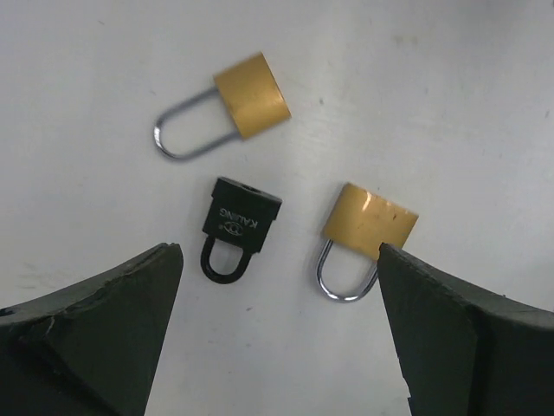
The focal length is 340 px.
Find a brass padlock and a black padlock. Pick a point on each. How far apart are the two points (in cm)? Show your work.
Brass padlock: at (247, 87), depth ≈ 27.4 cm
Black padlock: at (243, 211), depth ≈ 27.8 cm
Gap across the image ≈ 10.1 cm
Depth gap = 27.8 − 27.4 = 0.4 cm
Distance = √(gap across the image² + depth gap²) = √(10.1² + 0.4²) = 10.1 cm
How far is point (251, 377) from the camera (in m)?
0.320
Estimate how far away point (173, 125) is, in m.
0.294
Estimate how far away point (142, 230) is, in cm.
30.6
